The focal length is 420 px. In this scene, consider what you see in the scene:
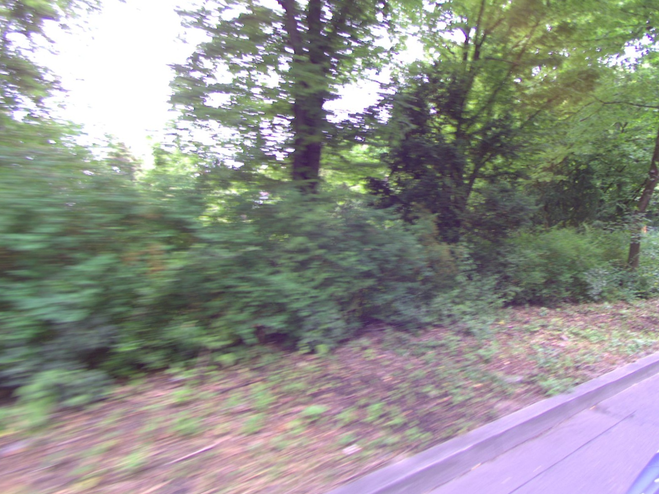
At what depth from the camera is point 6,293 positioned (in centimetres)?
302

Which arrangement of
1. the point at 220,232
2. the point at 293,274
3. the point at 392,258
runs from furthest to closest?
the point at 392,258
the point at 293,274
the point at 220,232

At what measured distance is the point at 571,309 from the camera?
7.74 meters

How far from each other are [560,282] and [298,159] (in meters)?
6.83

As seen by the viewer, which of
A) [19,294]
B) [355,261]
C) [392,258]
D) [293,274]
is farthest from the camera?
[392,258]

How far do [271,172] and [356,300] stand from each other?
10.2ft

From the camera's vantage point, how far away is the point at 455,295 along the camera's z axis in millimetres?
7153

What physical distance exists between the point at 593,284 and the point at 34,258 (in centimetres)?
1000

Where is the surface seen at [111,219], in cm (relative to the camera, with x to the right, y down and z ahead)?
(-192, -24, 371)

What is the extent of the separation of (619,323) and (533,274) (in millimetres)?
1541

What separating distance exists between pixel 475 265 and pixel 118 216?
6.45m

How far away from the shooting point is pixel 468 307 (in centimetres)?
658

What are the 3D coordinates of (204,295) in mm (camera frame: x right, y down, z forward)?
(-1317, 496, 4416)

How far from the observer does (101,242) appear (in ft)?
13.6

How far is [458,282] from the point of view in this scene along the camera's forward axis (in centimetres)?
743

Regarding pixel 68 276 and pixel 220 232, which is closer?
pixel 68 276

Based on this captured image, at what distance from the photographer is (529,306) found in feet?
26.5

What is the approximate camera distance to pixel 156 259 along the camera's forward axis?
3543 mm

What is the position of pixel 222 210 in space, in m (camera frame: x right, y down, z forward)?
(-1.22, -0.40, 4.75)

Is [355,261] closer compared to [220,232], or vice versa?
[220,232]

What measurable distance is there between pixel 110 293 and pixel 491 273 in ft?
21.6

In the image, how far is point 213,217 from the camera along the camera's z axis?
5194 mm

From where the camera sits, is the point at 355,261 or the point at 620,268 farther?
the point at 620,268
